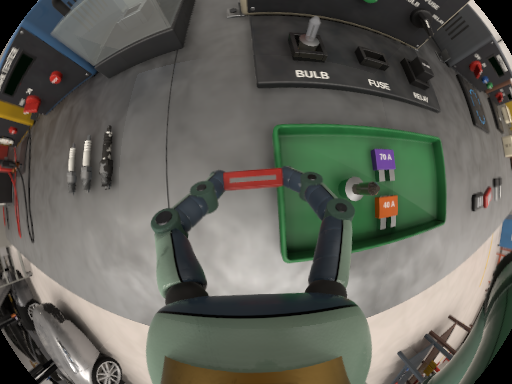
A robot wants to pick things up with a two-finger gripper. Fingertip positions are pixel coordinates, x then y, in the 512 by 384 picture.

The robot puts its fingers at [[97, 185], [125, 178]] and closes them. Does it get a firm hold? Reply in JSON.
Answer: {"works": true}

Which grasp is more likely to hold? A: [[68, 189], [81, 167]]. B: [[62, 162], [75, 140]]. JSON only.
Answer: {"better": "A", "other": "slips"}

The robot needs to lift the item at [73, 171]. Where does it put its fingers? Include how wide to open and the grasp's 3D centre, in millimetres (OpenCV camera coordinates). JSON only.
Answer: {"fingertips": [[68, 156], [82, 168]], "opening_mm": 63, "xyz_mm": [-282, -47, 164]}

